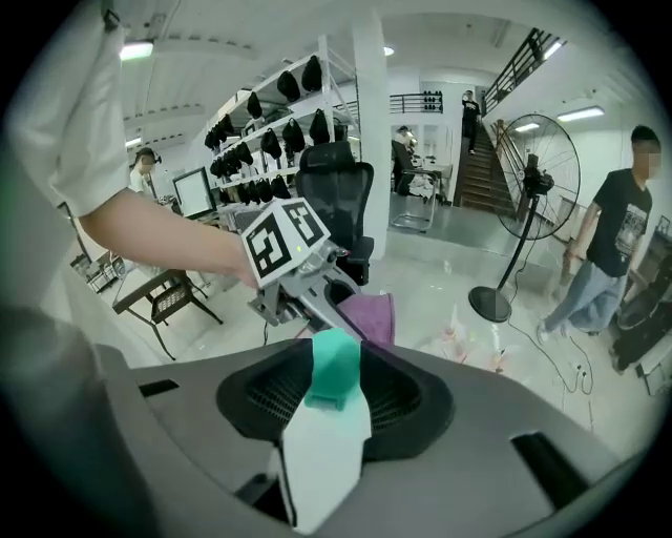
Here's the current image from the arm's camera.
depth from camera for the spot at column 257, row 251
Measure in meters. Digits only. 0.159
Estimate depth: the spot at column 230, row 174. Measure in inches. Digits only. 69.5
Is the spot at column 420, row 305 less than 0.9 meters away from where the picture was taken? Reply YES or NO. NO
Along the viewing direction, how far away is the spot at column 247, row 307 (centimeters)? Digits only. 137.4
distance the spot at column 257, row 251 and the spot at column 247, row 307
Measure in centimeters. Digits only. 149.6
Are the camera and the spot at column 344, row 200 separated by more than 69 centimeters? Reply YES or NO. YES
